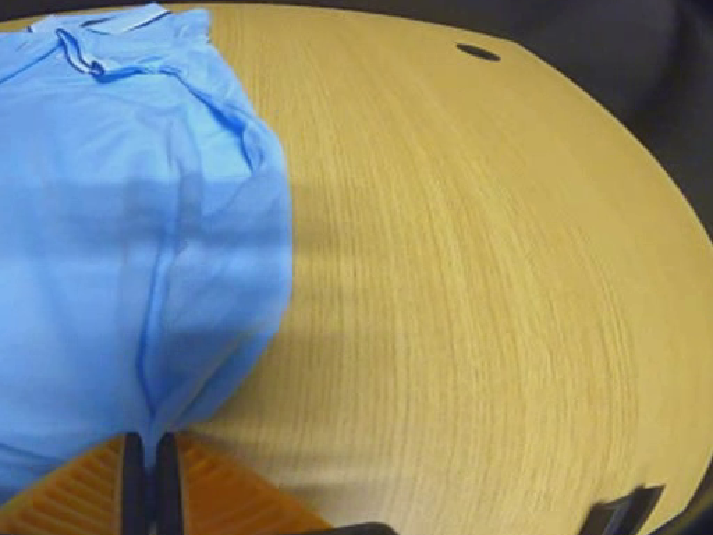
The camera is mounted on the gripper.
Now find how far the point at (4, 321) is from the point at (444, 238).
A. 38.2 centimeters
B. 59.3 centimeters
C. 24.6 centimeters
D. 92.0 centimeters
C
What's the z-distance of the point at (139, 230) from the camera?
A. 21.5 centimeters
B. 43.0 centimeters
A
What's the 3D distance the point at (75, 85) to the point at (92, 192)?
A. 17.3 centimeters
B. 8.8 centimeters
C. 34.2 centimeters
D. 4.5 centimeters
A
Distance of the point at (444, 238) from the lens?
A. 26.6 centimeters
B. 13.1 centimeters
A
